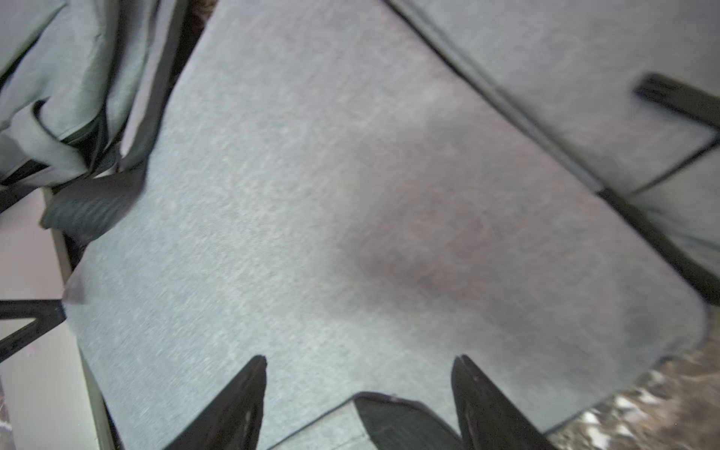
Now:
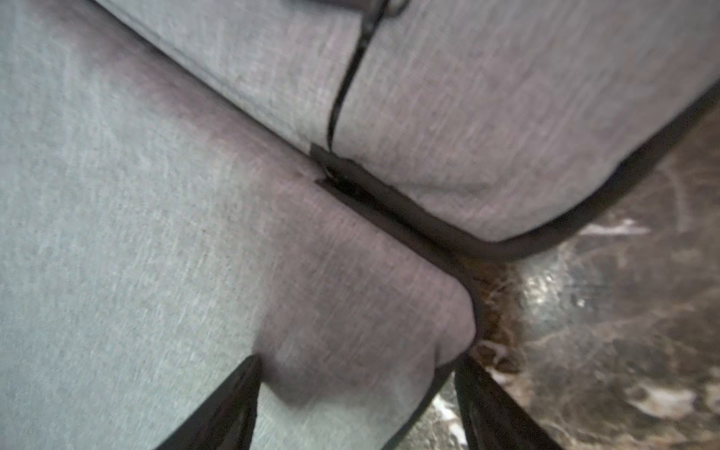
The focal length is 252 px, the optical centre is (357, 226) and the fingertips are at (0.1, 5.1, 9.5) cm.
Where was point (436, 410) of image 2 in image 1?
[582, 412]
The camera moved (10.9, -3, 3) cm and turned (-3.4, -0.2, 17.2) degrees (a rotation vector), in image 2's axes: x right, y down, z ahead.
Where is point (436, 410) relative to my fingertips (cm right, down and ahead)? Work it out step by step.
In image 1: (582, 412)
Lens distortion: small
With the camera's turn undone = (582, 412) rotated by (3.4, 0.2, -17.2) degrees = (618, 319)
Disparity in x = 618 - 436 = 182 px
Pixels from centre = 618 - 357 = 261 px
Depth = (focal length * move right - pixels from centre * move ahead) / disparity = (252 * 10.9 - 261 * 3) / 182 = (2746.8 - 783) / 182 = 1963.8 / 182 = 10.8 cm
Right of the camera ≈ 3.4 cm
Down from the camera ≈ 7.4 cm
Offset = (right, down, depth) - fingertips = (3.4, 7.4, 10.8) - (0.1, 5.1, 9.5) = (3.3, 2.3, 1.3) cm
Would the fingertips close on that exact spot? no
